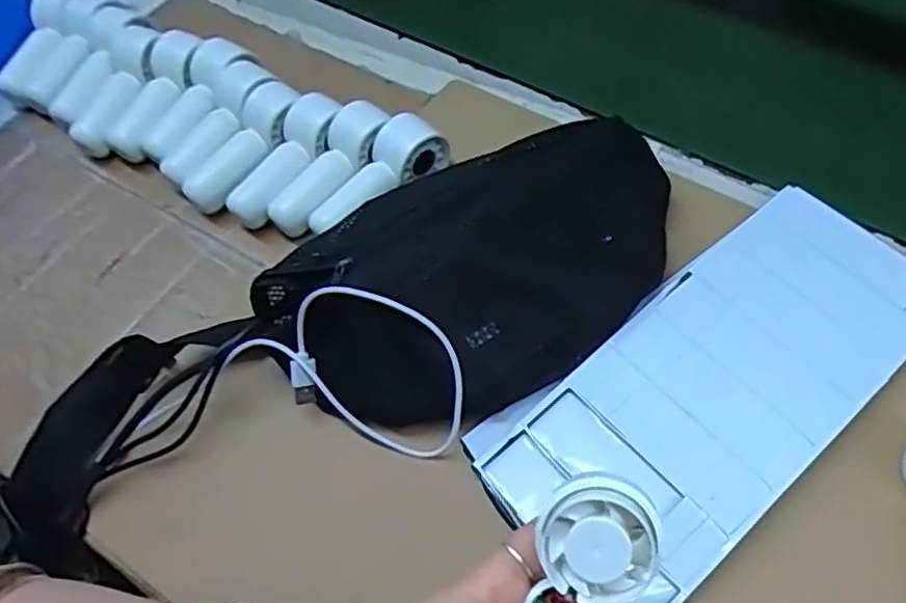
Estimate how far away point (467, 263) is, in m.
0.373
